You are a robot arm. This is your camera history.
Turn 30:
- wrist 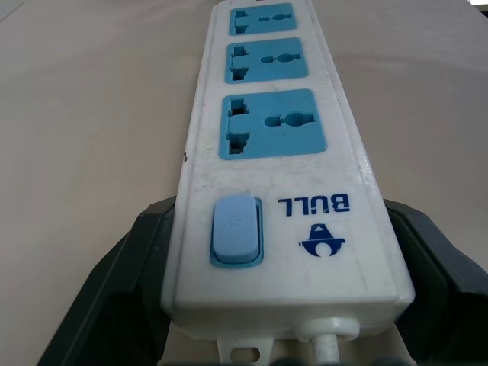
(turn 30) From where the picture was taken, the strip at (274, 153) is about 90 millimeters away.
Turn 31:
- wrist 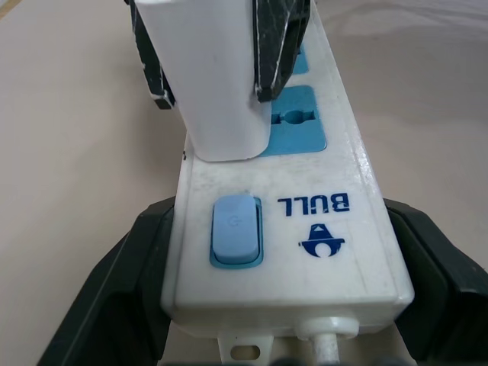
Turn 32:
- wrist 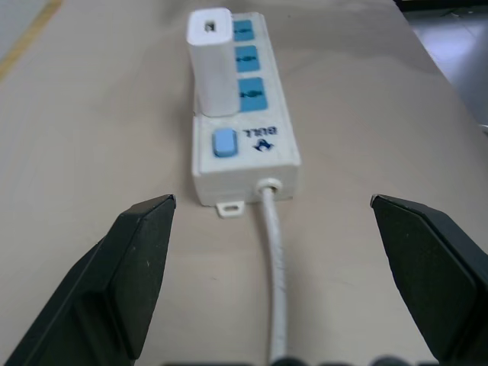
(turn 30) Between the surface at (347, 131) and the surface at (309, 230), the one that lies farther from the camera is the surface at (347, 131).
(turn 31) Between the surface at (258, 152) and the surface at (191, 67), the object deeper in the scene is the surface at (258, 152).
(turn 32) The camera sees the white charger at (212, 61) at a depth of 154 millimeters.
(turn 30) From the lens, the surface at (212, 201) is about 81 millimeters away.
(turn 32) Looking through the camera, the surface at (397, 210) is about 86 millimeters away.
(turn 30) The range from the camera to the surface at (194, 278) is 69 millimeters.
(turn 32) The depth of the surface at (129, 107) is 243 millimeters.
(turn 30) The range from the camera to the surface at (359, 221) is 72 millimeters.
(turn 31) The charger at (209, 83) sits 71 millimeters from the camera.
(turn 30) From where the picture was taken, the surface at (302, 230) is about 73 millimeters away.
